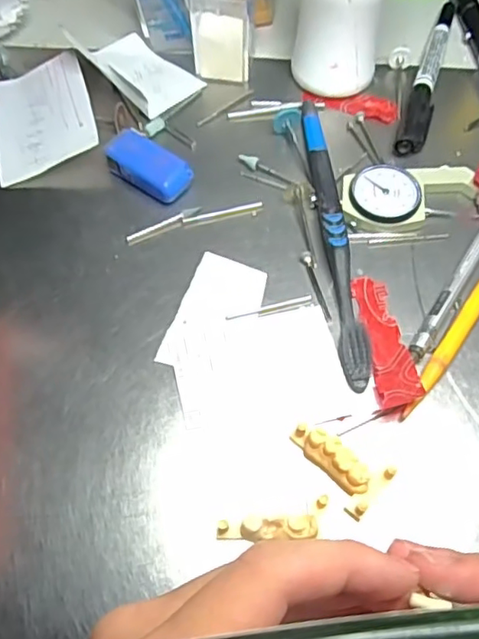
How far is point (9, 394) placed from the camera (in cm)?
26.5

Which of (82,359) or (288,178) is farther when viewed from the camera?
(288,178)

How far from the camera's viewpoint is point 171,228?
1.031 feet

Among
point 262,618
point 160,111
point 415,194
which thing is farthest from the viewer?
point 160,111

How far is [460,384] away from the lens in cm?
26.3

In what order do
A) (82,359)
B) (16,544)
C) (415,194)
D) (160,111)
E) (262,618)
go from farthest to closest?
1. (160,111)
2. (415,194)
3. (82,359)
4. (16,544)
5. (262,618)

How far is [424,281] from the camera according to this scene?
29.2 centimetres

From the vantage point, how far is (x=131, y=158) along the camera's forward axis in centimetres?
31.8

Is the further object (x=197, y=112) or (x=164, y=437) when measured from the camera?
(x=197, y=112)

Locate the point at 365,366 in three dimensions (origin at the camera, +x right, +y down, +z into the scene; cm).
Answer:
(5.8, 2.2, 26.3)

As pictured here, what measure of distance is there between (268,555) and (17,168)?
268 millimetres

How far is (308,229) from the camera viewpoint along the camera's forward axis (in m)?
0.309

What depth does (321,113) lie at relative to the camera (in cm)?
35.1

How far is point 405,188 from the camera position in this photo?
1.013 feet

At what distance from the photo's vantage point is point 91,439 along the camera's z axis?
0.254 meters

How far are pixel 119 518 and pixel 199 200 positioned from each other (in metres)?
0.172

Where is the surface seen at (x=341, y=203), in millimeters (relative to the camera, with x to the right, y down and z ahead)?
(54, -59, 310)

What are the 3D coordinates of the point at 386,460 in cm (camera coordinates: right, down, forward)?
(6.5, 6.2, 24.7)

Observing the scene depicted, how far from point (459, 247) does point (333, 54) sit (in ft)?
0.428

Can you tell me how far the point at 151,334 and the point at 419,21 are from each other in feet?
0.922

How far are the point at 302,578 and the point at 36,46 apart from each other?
1.223 feet

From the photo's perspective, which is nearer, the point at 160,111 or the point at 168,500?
the point at 168,500

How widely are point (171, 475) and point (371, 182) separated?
0.601 ft
